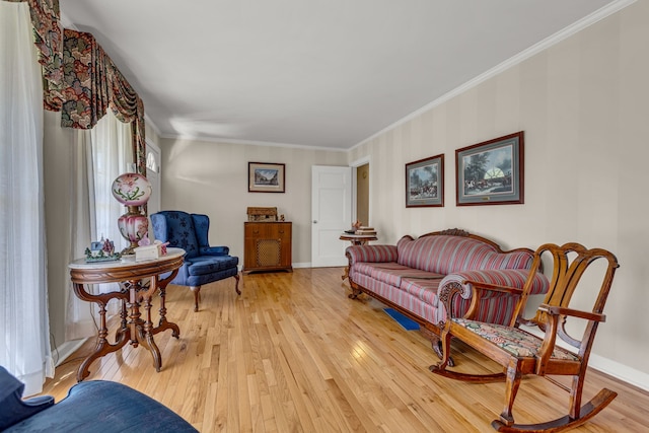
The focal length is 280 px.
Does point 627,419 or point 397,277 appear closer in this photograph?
point 627,419

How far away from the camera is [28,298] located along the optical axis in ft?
5.29

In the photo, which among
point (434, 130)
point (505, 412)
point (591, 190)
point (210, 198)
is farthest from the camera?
point (210, 198)

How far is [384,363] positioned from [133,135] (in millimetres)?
3480

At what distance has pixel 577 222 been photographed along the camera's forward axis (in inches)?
83.6

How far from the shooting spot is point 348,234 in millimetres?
4578

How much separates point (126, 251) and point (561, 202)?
332 cm

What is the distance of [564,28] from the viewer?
7.08ft

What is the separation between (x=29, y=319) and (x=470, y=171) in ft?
12.2

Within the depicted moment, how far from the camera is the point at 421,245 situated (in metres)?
3.40

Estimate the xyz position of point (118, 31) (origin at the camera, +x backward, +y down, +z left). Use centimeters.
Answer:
(-219, -144, 161)

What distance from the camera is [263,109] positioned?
12.3 feet

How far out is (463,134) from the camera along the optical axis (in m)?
3.11

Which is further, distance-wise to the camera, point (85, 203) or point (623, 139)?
point (85, 203)

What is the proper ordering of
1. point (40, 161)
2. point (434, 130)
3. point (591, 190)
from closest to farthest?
point (40, 161), point (591, 190), point (434, 130)

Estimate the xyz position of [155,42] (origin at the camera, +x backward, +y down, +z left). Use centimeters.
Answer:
(-232, -144, 139)

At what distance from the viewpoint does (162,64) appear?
2668 millimetres

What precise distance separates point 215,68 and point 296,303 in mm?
2660

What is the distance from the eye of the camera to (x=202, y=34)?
87.6 inches

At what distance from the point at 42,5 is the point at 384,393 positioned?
2.95 metres

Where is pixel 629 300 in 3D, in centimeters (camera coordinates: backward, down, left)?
(-186, 56, -202)

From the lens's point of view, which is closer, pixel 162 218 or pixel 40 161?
pixel 40 161

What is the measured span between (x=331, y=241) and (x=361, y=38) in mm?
4081
